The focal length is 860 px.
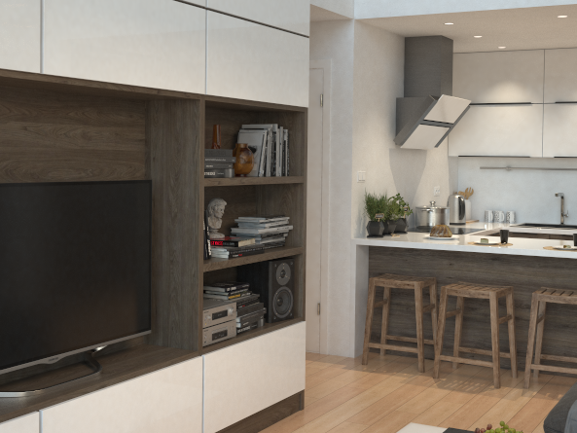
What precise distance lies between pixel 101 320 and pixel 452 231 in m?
3.80

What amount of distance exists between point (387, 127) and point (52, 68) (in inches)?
154

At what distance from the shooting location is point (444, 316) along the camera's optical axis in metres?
5.56

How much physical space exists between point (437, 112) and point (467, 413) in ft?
8.79

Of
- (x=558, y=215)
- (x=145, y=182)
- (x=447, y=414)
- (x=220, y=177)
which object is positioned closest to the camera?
(x=145, y=182)

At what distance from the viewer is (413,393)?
5.24m

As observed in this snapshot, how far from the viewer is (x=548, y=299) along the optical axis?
5.29 m

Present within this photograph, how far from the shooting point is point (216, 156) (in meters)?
4.12

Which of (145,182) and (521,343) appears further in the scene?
(521,343)

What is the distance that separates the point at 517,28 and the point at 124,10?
3800mm

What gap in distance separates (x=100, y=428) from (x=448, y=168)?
5.20 metres

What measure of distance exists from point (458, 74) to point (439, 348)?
3.16m

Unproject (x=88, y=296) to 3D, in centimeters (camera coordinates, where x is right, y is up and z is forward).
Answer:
(-82, -33, 358)

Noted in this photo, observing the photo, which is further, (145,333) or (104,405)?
(145,333)

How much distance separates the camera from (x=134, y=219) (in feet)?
12.5

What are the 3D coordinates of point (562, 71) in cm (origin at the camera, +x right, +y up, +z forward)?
(237, 125, 735)

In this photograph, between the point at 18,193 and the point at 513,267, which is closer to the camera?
the point at 18,193

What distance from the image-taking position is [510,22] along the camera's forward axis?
6058mm

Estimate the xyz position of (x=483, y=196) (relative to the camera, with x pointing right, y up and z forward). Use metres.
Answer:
(1.84, 0.19, 8.09)

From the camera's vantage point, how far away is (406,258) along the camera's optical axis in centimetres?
617

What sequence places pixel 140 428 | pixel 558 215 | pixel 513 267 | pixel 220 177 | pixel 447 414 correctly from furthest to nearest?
pixel 558 215 > pixel 513 267 > pixel 447 414 > pixel 220 177 > pixel 140 428

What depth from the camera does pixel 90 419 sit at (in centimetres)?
333

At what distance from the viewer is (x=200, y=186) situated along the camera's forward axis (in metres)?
3.93
